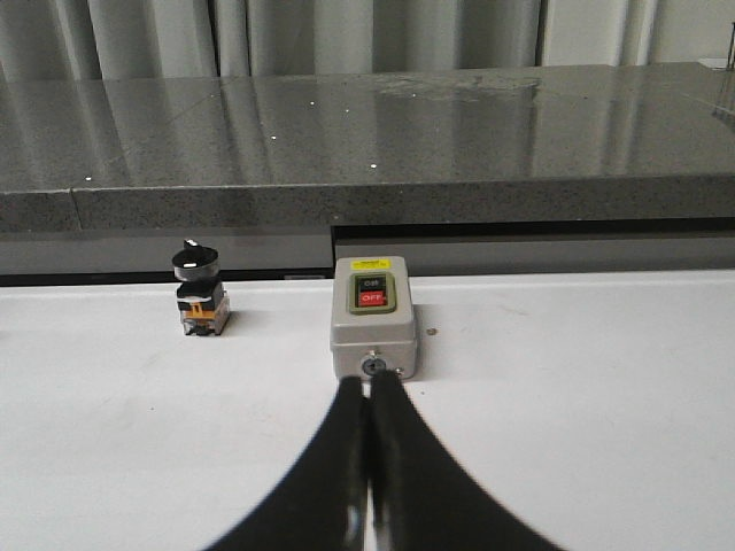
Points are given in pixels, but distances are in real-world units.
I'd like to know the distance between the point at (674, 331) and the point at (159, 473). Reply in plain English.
Straight-line distance, the point at (674, 331) to the point at (159, 473): 388 millimeters.
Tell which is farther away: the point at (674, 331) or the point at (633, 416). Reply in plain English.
Seen from the camera, of the point at (674, 331) and the point at (633, 416) the further one is the point at (674, 331).
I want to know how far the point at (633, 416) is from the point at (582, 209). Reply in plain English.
The 3D distance between the point at (633, 416) and the point at (582, 209) comes to 197 millimeters.
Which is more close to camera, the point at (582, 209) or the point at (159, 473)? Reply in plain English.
Looking at the point at (582, 209) and the point at (159, 473), what sits nearer the lens is the point at (159, 473).
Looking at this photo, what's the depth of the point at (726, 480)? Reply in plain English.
From the viewpoint of this photo, the point at (726, 480) is 317 millimeters away.
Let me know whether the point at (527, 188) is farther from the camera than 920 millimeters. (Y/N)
N.
